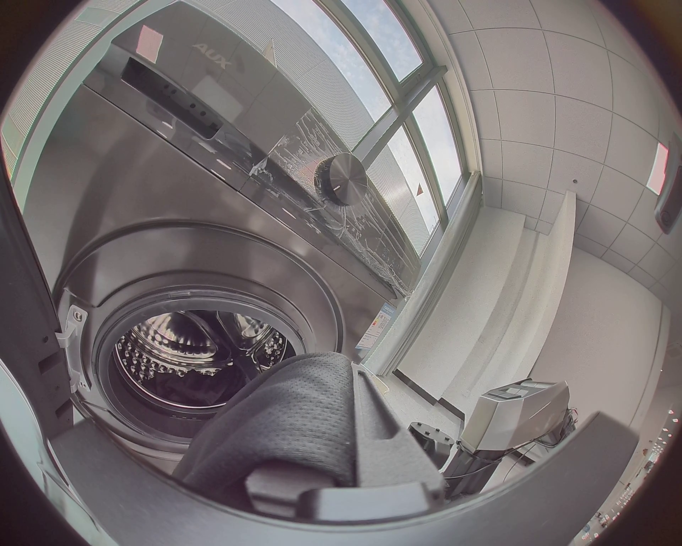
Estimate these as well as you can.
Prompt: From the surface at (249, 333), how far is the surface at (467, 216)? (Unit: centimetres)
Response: approx 250 cm

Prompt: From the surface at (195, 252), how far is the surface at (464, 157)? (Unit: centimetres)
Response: approx 276 cm

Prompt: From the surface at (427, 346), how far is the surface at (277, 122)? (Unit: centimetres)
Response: approx 247 cm

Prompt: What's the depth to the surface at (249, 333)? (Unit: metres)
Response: Roughly 0.53 m from the viewpoint.

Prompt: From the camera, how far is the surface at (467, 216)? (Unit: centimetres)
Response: 194 cm from the camera.

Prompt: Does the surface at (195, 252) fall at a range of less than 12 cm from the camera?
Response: No

